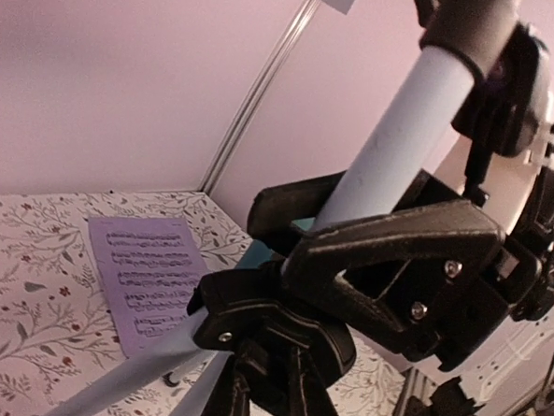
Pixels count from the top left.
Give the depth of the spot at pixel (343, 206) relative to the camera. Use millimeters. 92 millimeters
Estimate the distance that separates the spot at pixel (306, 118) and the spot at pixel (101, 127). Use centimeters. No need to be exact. 47 centimeters
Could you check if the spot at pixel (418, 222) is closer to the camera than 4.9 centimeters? no
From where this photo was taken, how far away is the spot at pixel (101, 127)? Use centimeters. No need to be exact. 52 centimeters
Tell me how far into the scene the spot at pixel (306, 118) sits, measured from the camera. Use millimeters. 758 millimeters
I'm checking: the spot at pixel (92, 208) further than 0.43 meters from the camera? yes
